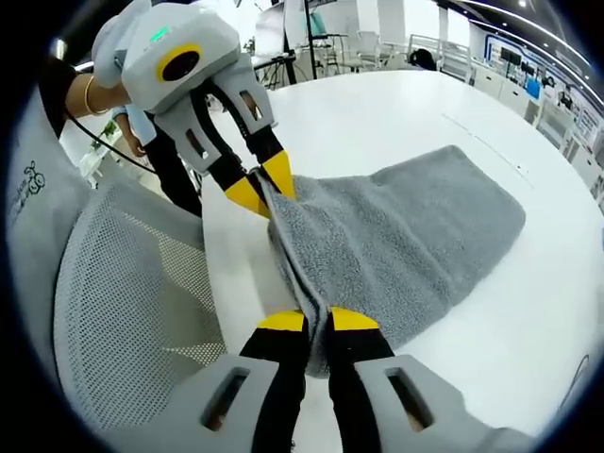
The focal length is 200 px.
How far from point (x=437, y=330) is point (x=192, y=119)?
(A) 0.40 m (B) 0.28 m (C) 0.19 m
(B) 0.28 m

How far from point (x=276, y=273) is point (x=443, y=156)?
(A) 0.15 m (B) 0.30 m (C) 0.04 m (D) 0.08 m
(B) 0.30 m

How far from point (x=325, y=170) is point (x=419, y=147)?
(A) 0.18 m (B) 0.36 m (C) 0.09 m (D) 0.04 m
(A) 0.18 m

Give the depth of point (x=276, y=273) relative to the camera.
(A) 0.21 m (B) 0.11 m (C) 0.06 m
(A) 0.21 m

